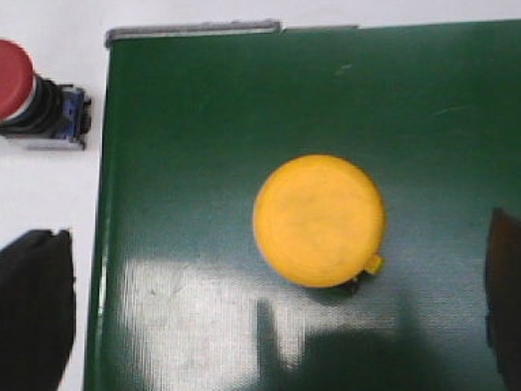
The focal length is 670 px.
> Tell me how wide the yellow button @ (320, 210) is.
4.2 cm, roughly.
> What's the z-distance of the yellow button @ (320, 210) from the camera?
That's 21.1 cm.
